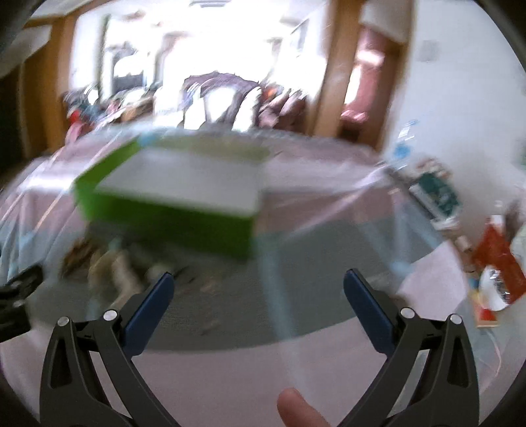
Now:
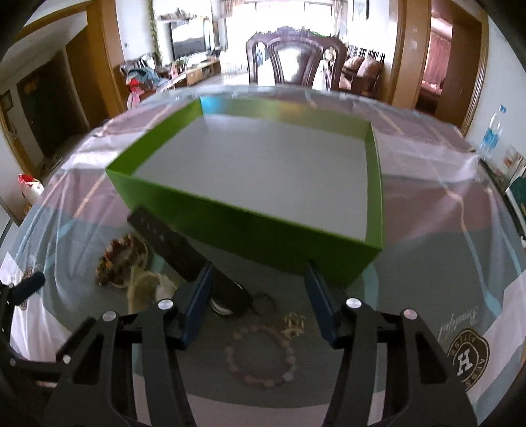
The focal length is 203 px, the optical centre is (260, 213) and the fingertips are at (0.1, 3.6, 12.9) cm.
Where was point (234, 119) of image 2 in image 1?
[165, 155]
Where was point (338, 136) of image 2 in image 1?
[241, 164]
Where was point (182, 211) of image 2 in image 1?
[130, 211]
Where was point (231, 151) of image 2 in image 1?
[161, 179]
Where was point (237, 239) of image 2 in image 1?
[169, 228]
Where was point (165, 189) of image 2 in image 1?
[119, 198]
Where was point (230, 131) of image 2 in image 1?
[161, 165]
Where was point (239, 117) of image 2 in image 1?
[168, 154]
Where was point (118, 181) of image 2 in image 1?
[78, 196]
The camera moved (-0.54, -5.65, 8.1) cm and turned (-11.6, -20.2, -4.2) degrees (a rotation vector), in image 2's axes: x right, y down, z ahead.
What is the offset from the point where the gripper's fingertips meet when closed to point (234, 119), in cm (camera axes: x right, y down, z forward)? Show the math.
In image 1: (165, 155)
Lens distortion: too large to triangulate
Depth by eye: about 30.2 cm
Right of the camera: about -4.1 cm
Down from the camera: about -15.3 cm
Offset = (right, down, depth) - fingertips = (-4.1, -15.3, 30.2) - (0.1, 3.6, 12.9) = (-4.2, -18.9, 17.3) cm
Would closing now pinch that exact spot? no
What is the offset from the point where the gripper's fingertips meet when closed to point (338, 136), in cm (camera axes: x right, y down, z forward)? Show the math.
In image 1: (241, 164)
Lens distortion: too large to triangulate
Depth by eye: about 26.3 cm
Right of the camera: about 11.3 cm
Down from the camera: about -11.3 cm
Offset = (right, down, depth) - fingertips = (11.3, -11.3, 26.3) - (0.1, 3.6, 12.9) = (11.2, -14.9, 13.4) cm
Would closing now pinch that exact spot? no
